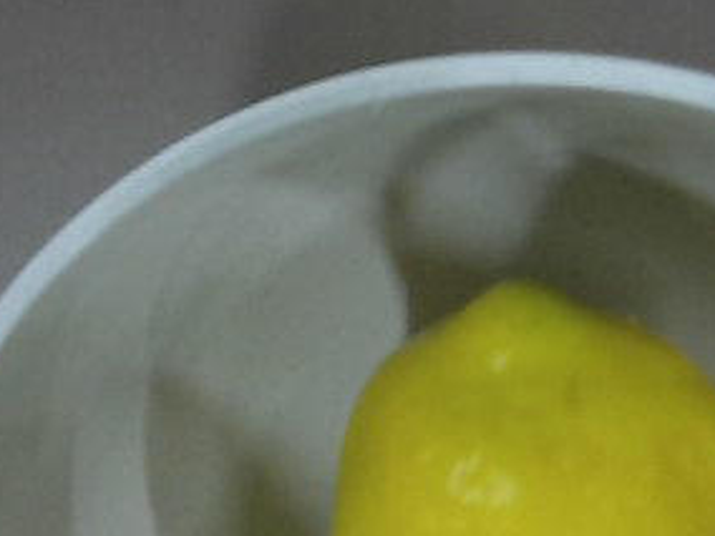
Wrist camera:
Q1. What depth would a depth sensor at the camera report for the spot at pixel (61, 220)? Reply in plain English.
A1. The estimated depth of the spot at pixel (61, 220) from the camera is 21 centimeters.

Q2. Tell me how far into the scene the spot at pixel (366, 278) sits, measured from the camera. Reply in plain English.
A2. From where the picture was taken, the spot at pixel (366, 278) is about 20 centimeters away.

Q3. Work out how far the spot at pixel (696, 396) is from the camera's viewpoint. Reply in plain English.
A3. The camera sees the spot at pixel (696, 396) at a depth of 16 centimeters.

